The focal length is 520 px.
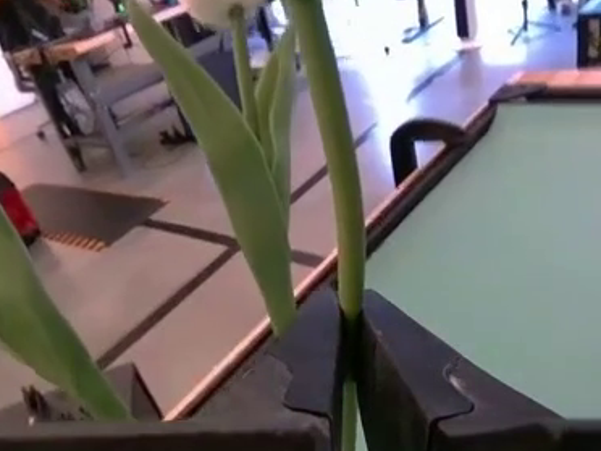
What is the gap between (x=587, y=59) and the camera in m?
2.31

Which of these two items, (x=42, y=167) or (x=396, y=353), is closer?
(x=396, y=353)

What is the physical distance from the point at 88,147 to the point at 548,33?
335.2 cm

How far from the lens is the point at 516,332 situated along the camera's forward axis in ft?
1.25

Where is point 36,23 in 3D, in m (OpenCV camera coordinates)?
(-1.591, -1.216, 3.121)

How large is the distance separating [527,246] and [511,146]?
19.6cm

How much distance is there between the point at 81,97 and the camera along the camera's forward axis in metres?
3.39

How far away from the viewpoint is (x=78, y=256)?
2536mm

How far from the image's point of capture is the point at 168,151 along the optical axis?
11.492ft

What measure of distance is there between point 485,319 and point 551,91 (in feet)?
1.39

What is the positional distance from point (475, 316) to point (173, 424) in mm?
399

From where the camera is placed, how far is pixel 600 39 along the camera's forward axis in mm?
2193

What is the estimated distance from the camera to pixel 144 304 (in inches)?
80.16

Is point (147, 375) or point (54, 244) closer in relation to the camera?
point (147, 375)

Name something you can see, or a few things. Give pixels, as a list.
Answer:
- white tulip stem (349, 236)

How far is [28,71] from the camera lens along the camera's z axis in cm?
333.9

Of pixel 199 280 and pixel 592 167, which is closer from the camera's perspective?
pixel 592 167

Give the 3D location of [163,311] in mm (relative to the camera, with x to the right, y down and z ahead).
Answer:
(-514, 322, 1970)
